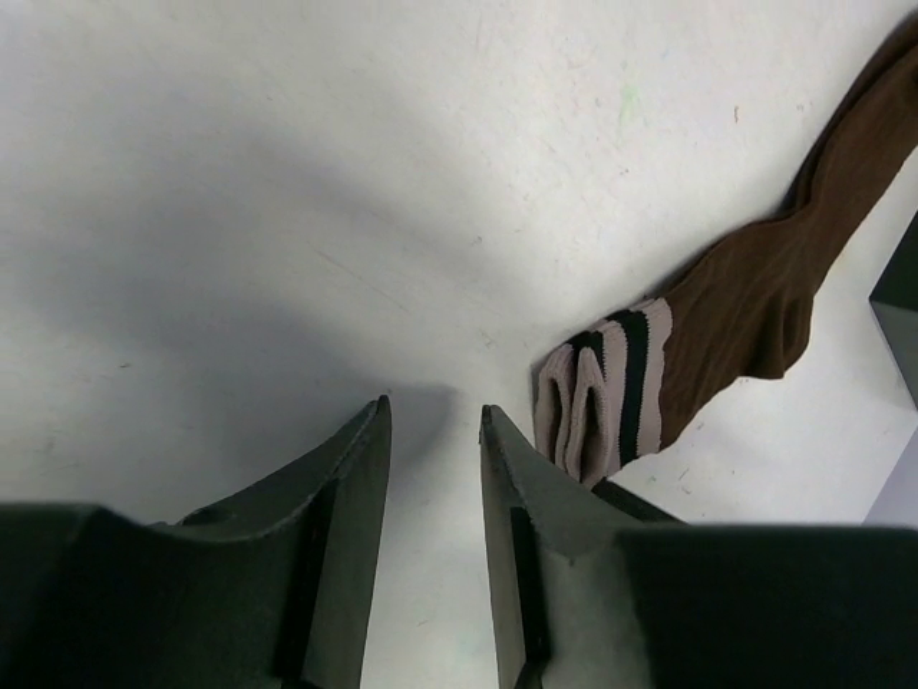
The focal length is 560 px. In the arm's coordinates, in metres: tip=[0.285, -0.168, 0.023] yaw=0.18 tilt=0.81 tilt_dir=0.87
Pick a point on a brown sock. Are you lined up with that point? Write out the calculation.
Brown sock: pixel (623, 388)
Where the gripper would land, going straight down: (405, 395)
Gap right in the picture ~ 0.087 m
Gap up in the picture ~ -0.019 m
Picture right, in the arm's axes = (cos(yaw), sin(yaw)) = (cos(0.18), sin(0.18)) = (0.984, 0.179)
Picture up, in the arm's axes = (-sin(yaw), cos(yaw)) = (-0.179, 0.984)
Move = gap right * picture right + gap up * picture up = 0.087 * (0.984, 0.179) + (-0.019) * (-0.179, 0.984) = (0.089, -0.003) m
Target = tip + move = (0.285, -0.168) + (0.089, -0.003) = (0.374, -0.171) m
Distance to move = sqrt(0.089**2 + (-0.003)**2) = 0.089 m
Lined up (within 0.02 m)? 0.089 >= 0.02, so no
